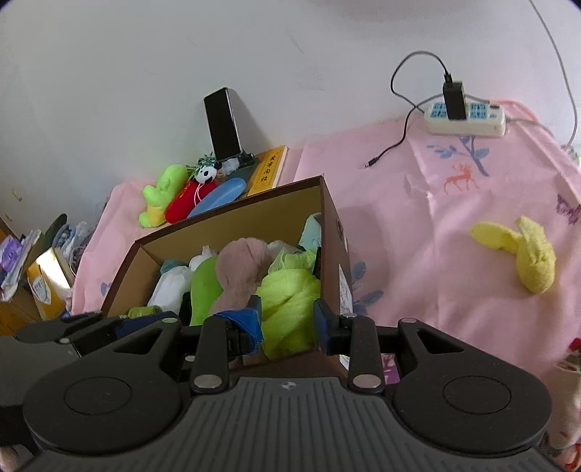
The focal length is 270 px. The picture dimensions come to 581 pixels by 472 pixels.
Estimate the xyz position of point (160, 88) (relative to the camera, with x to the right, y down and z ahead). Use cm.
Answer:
(-32.6, -37.0, 55.0)

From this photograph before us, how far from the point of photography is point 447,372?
2.11 inches

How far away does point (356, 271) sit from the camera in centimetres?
32.7

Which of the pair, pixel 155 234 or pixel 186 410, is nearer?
pixel 186 410

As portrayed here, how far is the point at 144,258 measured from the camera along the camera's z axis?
1.326 feet

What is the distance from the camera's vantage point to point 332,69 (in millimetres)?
484

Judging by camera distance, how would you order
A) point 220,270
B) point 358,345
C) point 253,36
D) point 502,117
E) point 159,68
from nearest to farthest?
point 358,345 < point 220,270 < point 502,117 < point 253,36 < point 159,68

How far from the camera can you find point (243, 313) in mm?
107

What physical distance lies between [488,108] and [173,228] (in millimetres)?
609

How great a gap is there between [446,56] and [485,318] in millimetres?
511

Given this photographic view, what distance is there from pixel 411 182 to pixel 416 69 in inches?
11.12

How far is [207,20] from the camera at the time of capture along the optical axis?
42.2 centimetres

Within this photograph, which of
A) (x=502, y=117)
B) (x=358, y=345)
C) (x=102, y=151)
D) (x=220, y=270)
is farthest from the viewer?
(x=102, y=151)

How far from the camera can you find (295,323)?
0.603 ft

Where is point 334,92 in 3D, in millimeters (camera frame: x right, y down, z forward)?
(94, -308, 522)

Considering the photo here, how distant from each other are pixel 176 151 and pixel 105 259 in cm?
37.0

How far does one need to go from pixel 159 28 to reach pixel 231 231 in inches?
20.63

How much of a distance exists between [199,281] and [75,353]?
0.723 feet

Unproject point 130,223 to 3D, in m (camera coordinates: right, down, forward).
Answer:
(-0.470, -0.034, 0.696)

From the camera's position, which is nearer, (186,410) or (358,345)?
(186,410)

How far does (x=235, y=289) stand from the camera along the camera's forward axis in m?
0.262

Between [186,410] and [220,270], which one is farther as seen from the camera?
[220,270]

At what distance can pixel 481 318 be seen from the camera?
212mm
